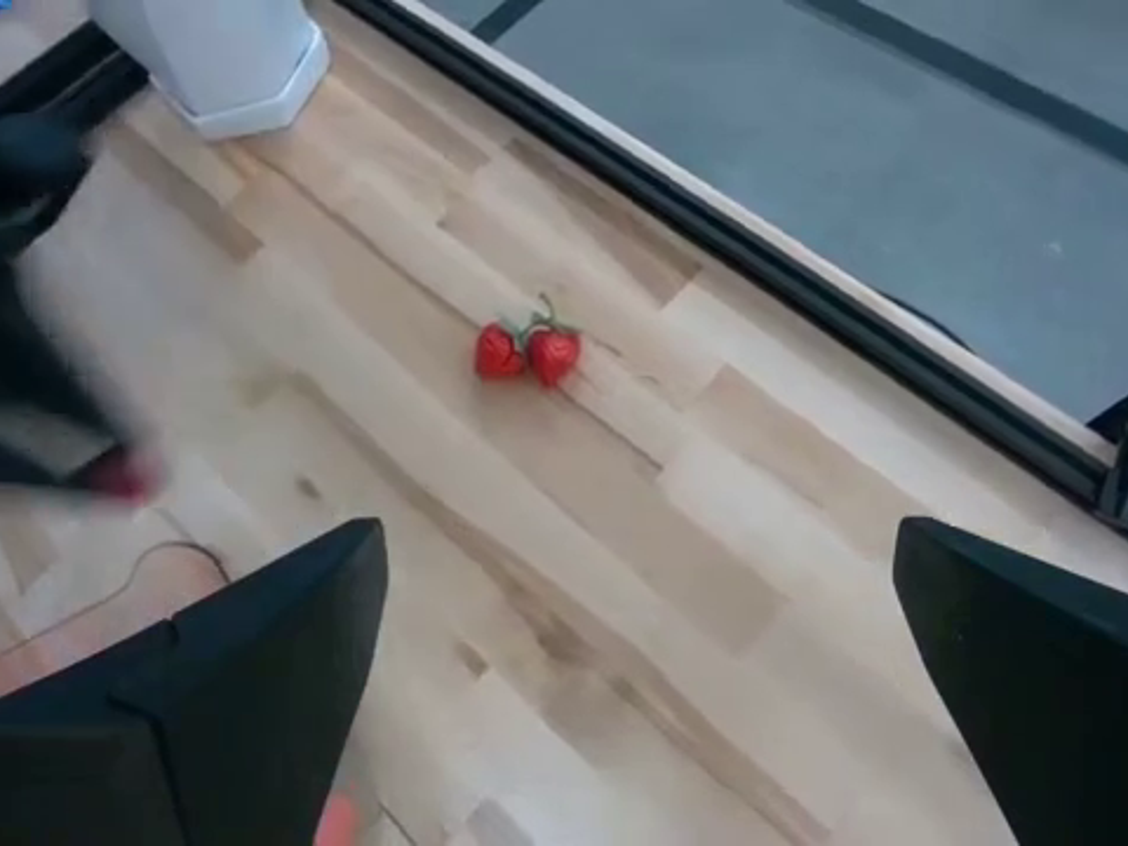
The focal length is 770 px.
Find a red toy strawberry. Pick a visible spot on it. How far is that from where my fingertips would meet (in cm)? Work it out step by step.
Where the fingertips would meet: at (665, 552), depth ≈ 10.9 cm
Red toy strawberry: at (555, 348), depth ≈ 44.8 cm
Ahead = object depth − fingertip depth = 44.8 − 10.9 = 33.9 cm
Right of the fingertips ≈ -3.1 cm
Down from the fingertips ≈ -6.1 cm
Straight-line distance = √(ahead² + right² + down²) = √(33.9² + (-3.1)² + (-6.1)²) = 34.6 cm
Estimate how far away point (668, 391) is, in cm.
45.9
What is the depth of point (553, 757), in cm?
38.9
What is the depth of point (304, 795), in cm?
8.2
